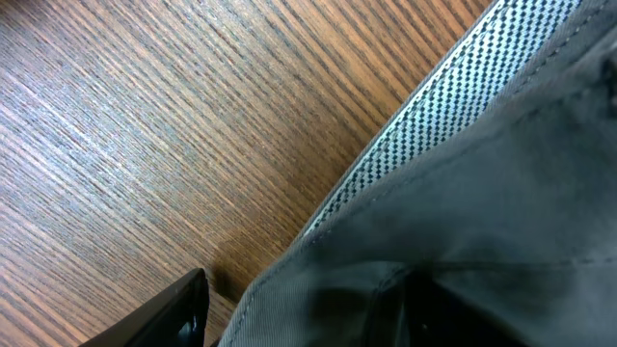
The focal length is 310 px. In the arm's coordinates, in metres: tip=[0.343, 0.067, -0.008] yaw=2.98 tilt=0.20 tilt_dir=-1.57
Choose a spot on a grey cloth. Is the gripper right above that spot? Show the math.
Grey cloth: pixel (492, 216)
Spot straight below the gripper: (306, 284)
Gap right in the image ≈ 0.051 m
Gap up in the image ≈ 0.024 m
Image right, in the arm's axes = (cos(yaw), sin(yaw)) = (cos(2.98), sin(2.98)) = (-0.987, 0.161)
Image up, in the arm's axes = (-sin(yaw), cos(yaw)) = (-0.161, -0.987)
Move = gap right × image right + gap up × image up = 0.051 × (-0.987, 0.161) + 0.024 × (-0.161, -0.987) = (-0.054, -0.015) m
Target = tip + move = (0.343, 0.067) + (-0.054, -0.015) = (0.289, 0.052) m
Distance to move = √((-0.054)² + (-0.015)²) = 0.056 m
Lined up (within 0.02 m)? 0.056 ≥ 0.02, so no
